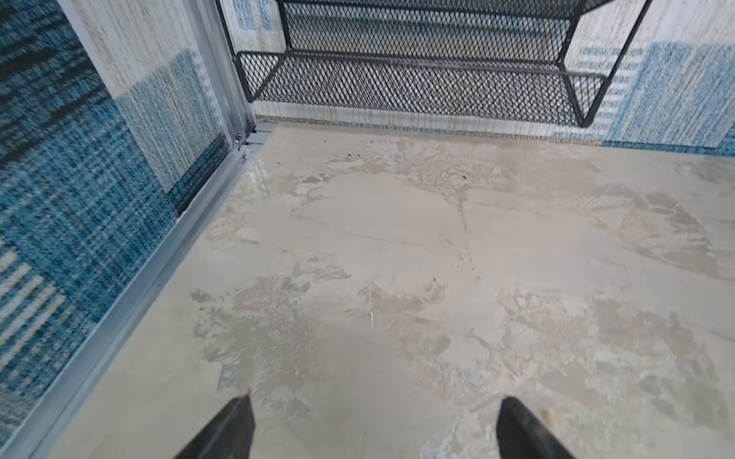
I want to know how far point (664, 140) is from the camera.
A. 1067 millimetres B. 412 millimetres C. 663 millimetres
B
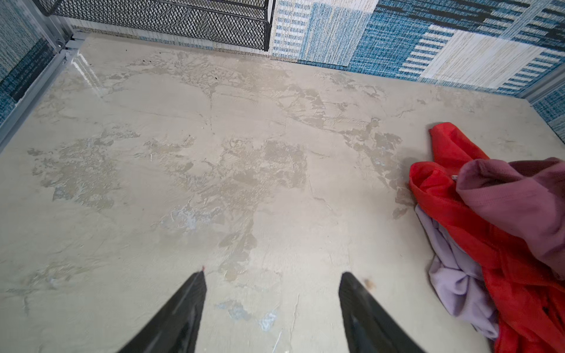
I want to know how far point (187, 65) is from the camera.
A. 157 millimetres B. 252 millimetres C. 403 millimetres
C
